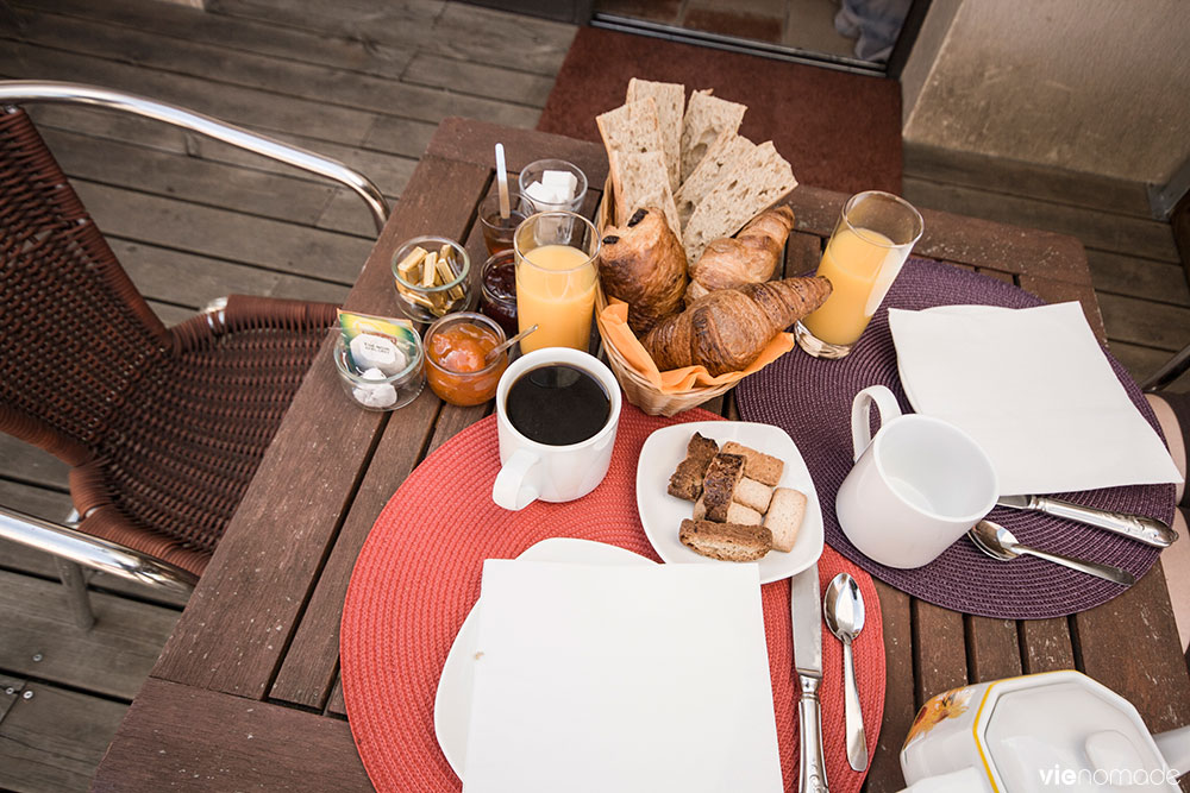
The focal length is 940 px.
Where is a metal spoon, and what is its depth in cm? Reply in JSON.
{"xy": [846, 630], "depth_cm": 60.0}
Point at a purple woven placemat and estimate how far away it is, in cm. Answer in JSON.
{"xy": [962, 566], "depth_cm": 65.0}
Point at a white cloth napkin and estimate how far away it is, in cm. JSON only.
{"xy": [1029, 396], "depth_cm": 73.5}
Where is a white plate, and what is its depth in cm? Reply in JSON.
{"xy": [465, 644], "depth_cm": 56.6}
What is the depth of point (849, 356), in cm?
76.1
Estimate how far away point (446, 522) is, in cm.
62.9
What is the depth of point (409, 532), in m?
0.62
